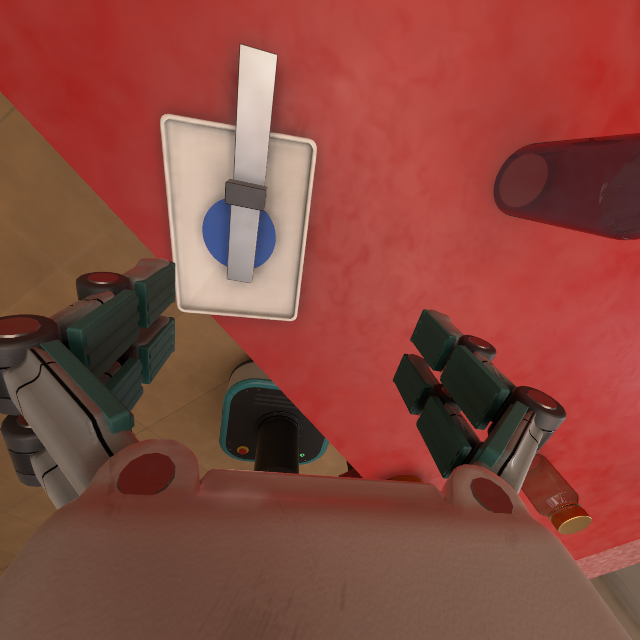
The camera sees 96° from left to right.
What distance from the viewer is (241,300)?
0.321 m

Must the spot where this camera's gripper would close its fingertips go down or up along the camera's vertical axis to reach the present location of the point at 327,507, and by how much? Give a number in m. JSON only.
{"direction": "down", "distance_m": 0.025}

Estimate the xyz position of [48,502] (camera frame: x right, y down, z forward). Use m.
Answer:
(-1.497, 1.007, 1.590)

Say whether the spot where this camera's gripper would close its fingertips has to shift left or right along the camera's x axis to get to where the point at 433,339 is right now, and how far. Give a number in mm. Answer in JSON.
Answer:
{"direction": "right", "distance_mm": 64}

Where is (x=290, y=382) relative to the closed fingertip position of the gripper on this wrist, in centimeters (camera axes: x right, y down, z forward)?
(-2.9, 7.9, 23.8)

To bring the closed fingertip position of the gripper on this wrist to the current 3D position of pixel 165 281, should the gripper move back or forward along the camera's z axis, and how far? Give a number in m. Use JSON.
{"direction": "back", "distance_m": 0.030}

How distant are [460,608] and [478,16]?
0.356 m

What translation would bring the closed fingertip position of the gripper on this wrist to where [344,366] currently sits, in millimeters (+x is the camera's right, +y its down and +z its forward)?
(43, 57, 234)

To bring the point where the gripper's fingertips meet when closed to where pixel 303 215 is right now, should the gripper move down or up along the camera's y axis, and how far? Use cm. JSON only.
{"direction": "up", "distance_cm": 10.8}

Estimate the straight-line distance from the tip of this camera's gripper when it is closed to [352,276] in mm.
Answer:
189

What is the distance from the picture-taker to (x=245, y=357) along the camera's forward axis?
125.4cm

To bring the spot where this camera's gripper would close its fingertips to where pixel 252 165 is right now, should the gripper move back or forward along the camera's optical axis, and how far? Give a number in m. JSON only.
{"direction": "forward", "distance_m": 0.103}

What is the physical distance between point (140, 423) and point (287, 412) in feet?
2.537

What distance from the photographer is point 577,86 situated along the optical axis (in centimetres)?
25.7

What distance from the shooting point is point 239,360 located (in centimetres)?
125.9

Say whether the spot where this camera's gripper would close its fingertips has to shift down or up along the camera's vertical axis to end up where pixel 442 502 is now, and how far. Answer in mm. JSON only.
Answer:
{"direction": "down", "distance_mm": 30}

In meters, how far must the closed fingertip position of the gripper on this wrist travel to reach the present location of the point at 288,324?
0.199

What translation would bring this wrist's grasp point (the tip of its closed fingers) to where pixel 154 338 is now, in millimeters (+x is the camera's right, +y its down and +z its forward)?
(-59, 3, -27)

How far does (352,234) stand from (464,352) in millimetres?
215

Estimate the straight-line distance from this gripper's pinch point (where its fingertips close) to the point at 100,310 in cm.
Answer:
8.4
